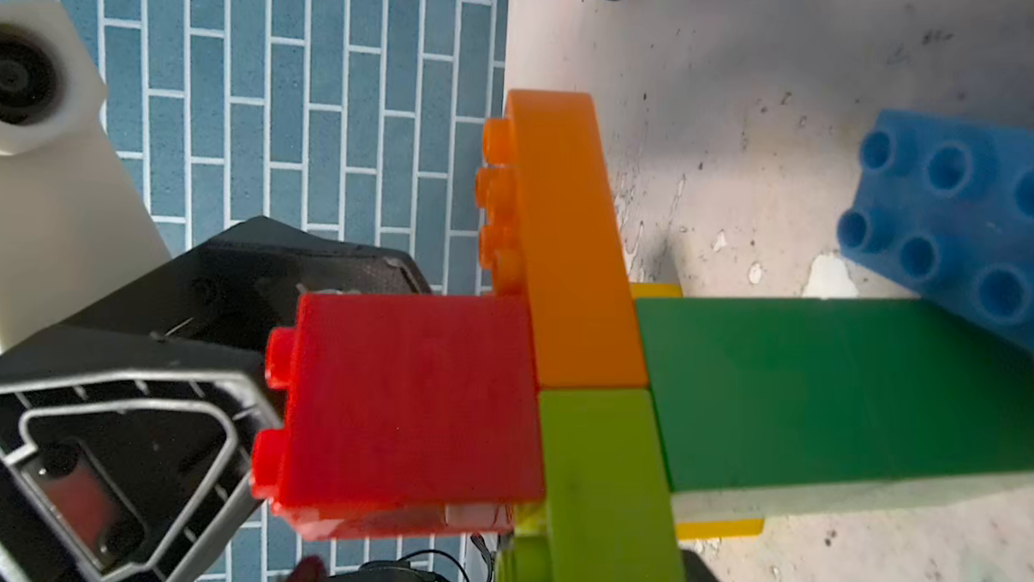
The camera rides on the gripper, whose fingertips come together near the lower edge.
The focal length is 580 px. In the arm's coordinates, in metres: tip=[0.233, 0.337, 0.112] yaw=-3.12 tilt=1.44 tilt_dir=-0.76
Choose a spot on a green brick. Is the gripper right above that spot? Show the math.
Green brick: pixel (822, 405)
Spot straight below the gripper: (1007, 562)
Gap right in the picture ≈ 0.014 m, ignoring height (the point only appears left of the landing spot because of the viewpoint)
Gap up in the picture ≈ 0.026 m
Picture right, in the arm's axes = (cos(yaw), sin(yaw)) = (cos(-3.12), sin(-3.12)) = (-1.000, -0.022)
Picture up, in the arm's axes = (-sin(yaw), cos(yaw)) = (0.022, -1.000)
Move = gap right × picture right + gap up × picture up = 0.014 × (-1.000, -0.022) + 0.026 × (0.022, -1.000) = (-0.013, -0.026) m
Target = tip + move = (0.233, 0.337) + (-0.013, -0.026) = (0.220, 0.311) m
Length of the move = √((-0.013)² + (-0.026)²) = 0.029 m
Lined up (within 0.02 m)? 0.029 ≥ 0.02, so no
